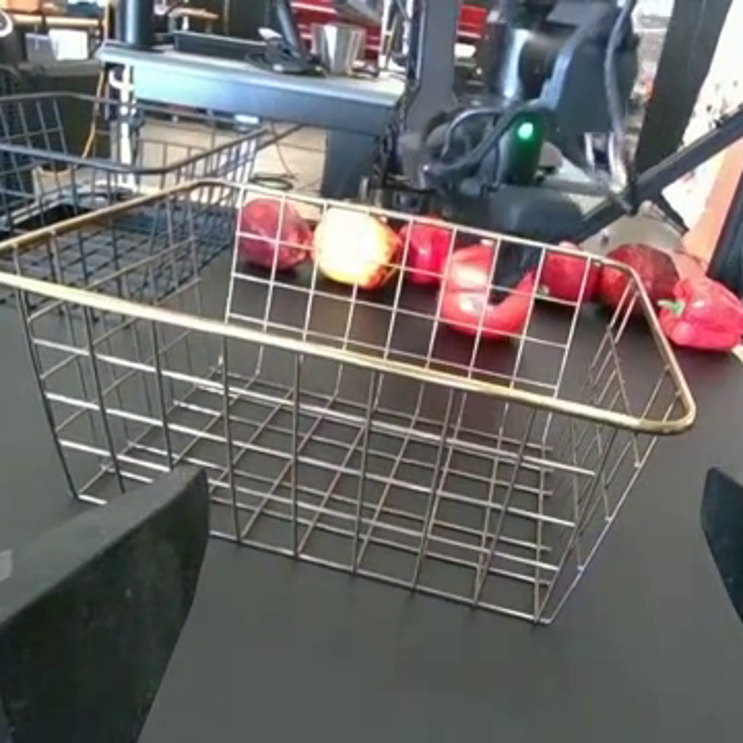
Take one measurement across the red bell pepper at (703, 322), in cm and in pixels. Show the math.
Physical size ≈ 7.4 cm
Edge pixels: (703, 277), (703, 349)
Size in the image = 349 − 277 = 72 px
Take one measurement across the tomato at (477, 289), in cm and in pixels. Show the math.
Physical size ≈ 7.7 cm
Edge pixels: (445, 282), (532, 301)
Size in the image = √((532 − 445)² + (301 − 282)²) = 89 px
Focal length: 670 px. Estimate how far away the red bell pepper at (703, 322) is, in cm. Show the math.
Distance from the camera = focal length × physical size / size in the image = 670 × 7.4 / 72 = 68.9 cm
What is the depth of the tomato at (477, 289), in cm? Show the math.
Distance from the camera = focal length × physical size / size in the image = 670 × 7.7 / 89 = 58.0 cm
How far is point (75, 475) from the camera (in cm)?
35.1
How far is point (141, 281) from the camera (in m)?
0.58
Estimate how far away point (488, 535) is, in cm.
35.3
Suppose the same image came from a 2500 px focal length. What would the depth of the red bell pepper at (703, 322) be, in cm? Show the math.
Distance from the camera = focal length × physical size / size in the image = 2500 × 7.4 / 72 = 256.9 cm
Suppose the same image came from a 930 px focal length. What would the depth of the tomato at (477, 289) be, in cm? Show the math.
Distance from the camera = focal length × physical size / size in the image = 930 × 7.7 / 89 = 80.5 cm
